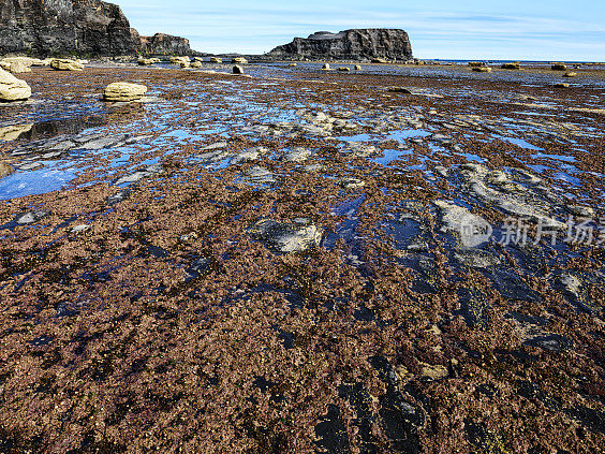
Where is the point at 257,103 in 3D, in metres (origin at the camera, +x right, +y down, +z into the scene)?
(-1.68, -4.47, 12.47)

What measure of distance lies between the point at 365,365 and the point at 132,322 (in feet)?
4.98

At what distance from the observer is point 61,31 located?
47.5 metres

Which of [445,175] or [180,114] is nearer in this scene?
[445,175]

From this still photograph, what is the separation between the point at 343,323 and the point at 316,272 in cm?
64

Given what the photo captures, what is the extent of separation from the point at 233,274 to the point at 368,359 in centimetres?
126

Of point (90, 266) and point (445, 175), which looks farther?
point (445, 175)

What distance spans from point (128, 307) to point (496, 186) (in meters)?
4.98

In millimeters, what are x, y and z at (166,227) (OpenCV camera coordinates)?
(-1430, -2, 3486)

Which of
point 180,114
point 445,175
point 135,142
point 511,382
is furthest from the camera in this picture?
point 180,114

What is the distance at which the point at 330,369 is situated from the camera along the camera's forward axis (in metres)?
2.04

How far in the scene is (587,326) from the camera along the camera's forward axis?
2.57 m

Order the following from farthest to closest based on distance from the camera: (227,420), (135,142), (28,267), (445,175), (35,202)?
1. (135,142)
2. (445,175)
3. (35,202)
4. (28,267)
5. (227,420)

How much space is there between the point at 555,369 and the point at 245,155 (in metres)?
5.10

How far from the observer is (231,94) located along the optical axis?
14735 mm

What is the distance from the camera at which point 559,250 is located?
359 centimetres

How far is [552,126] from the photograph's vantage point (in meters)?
10.1

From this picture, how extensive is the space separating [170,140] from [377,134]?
4619 mm

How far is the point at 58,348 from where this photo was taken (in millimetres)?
1948

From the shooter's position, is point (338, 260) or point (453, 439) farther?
point (338, 260)

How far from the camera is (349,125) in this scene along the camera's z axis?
9.15 metres

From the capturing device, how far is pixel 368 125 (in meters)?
9.27

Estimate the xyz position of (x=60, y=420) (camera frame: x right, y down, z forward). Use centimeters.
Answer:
(-118, 94, 157)
